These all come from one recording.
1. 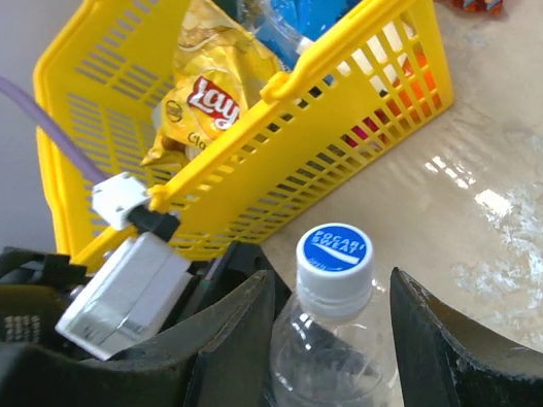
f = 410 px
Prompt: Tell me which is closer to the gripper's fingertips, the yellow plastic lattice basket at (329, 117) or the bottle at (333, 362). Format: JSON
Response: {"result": "bottle"}

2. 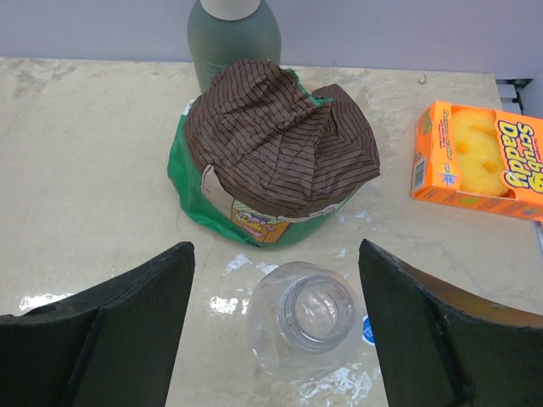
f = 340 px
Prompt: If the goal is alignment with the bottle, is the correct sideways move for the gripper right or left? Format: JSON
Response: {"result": "left"}

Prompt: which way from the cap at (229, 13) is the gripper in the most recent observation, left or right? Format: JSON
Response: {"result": "right"}

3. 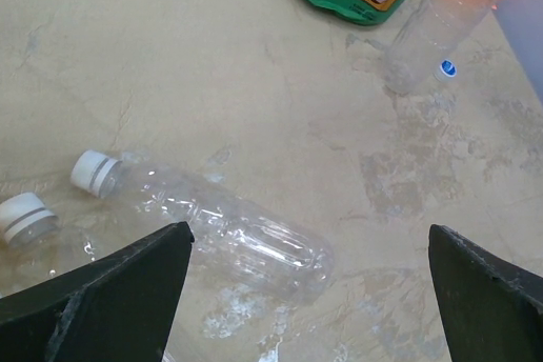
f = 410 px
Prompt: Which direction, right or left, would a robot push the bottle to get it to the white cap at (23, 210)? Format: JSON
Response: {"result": "left"}

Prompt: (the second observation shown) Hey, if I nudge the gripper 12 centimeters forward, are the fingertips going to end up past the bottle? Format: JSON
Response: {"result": false}

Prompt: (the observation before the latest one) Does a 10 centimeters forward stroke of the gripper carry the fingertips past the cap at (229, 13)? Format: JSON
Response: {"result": false}

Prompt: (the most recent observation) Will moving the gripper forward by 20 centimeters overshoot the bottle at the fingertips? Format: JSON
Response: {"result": true}

